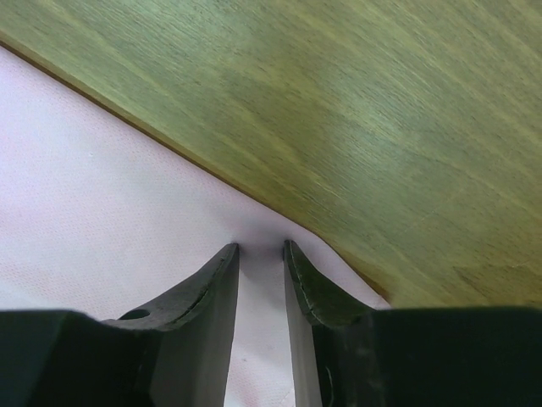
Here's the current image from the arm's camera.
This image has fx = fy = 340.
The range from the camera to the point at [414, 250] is 15 centimeters.
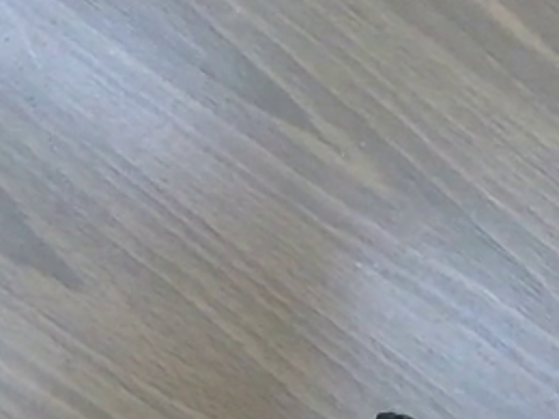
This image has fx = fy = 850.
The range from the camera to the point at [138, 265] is 26 centimeters.
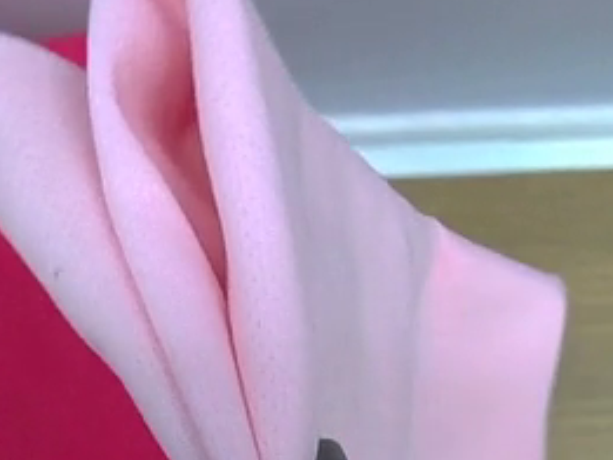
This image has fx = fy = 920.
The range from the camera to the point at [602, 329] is 31 centimeters.
